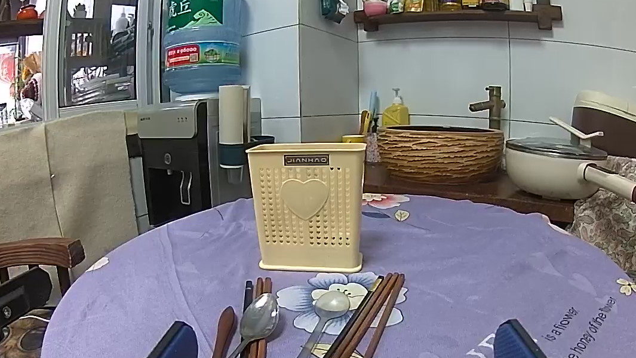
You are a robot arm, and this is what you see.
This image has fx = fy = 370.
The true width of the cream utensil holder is 130 millimeters.
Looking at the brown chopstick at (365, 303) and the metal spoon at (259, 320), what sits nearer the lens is the metal spoon.
